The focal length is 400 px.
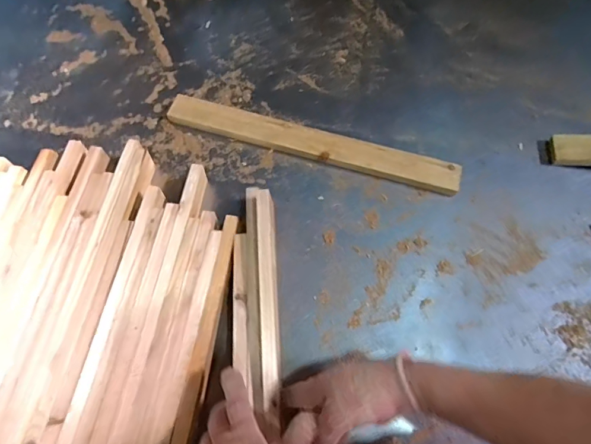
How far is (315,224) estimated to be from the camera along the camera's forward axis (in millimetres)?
630

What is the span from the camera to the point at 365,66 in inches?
30.33

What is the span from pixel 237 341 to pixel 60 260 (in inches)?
10.88

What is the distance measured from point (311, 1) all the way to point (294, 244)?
1.833ft

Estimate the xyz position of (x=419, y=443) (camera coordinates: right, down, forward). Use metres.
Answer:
(0.155, 0.277, 0.501)

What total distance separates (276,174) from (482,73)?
0.46 meters

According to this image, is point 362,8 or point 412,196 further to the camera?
point 362,8

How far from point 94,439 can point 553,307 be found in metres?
0.63

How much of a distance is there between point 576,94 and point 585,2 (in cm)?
32.3

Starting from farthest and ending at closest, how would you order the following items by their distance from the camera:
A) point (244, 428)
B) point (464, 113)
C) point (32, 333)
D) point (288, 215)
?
1. point (464, 113)
2. point (288, 215)
3. point (32, 333)
4. point (244, 428)

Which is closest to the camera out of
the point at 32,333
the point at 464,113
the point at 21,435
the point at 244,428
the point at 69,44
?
the point at 244,428

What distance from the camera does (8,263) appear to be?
0.56 meters

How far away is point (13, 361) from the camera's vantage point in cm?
50.1

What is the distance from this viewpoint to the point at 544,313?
1.899 ft

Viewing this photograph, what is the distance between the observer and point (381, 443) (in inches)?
19.78

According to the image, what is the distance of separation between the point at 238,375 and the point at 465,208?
430 millimetres

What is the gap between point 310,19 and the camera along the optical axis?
0.83 m

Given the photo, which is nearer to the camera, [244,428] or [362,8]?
[244,428]

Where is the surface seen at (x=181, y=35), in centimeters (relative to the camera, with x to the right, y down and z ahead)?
(-22.8, -37.4, 80.4)

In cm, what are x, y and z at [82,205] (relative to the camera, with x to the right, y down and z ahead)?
(-31.5, -2.5, 59.3)

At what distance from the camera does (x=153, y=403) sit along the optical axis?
0.48 m

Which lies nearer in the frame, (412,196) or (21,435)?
(21,435)

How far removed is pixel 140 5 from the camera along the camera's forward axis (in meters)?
0.85
